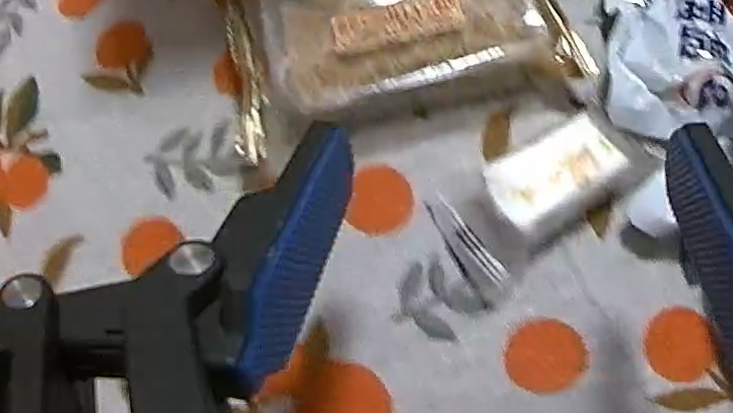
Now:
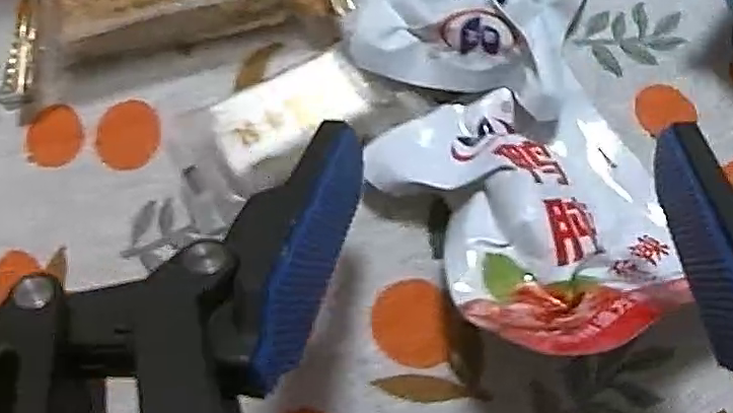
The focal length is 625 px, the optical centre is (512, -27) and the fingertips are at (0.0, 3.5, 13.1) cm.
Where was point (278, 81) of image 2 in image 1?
[545, 142]
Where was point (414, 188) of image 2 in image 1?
[676, 228]
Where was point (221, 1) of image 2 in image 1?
[470, 66]
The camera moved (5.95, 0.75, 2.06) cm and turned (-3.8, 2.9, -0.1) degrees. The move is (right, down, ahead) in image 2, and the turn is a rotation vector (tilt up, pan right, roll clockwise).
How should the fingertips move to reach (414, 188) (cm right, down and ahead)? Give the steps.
Match in image 1: (676, 228)
Lens distortion: too large to triangulate
Depth ~ 14.0 cm
Right of the camera ~ -2.3 cm
Down from the camera ~ 5.1 cm
Offset = (right, down, depth) - fingertips = (-2.3, 5.1, 14.0) - (0.0, 3.5, 13.1) = (-2.3, 1.6, 0.9) cm
Is that point where the fingertips would close? no
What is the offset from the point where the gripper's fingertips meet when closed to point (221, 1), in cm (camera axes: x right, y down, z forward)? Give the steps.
Match in image 1: (470, 66)
Lens distortion: too large to triangulate
Depth ~ 15.9 cm
Right of the camera ~ -8.0 cm
Down from the camera ~ 0.8 cm
Offset = (right, down, depth) - fingertips = (-8.0, 0.8, 15.9) - (0.0, 3.5, 13.1) = (-8.0, -2.7, 2.8) cm
Is that point where the fingertips would close? no
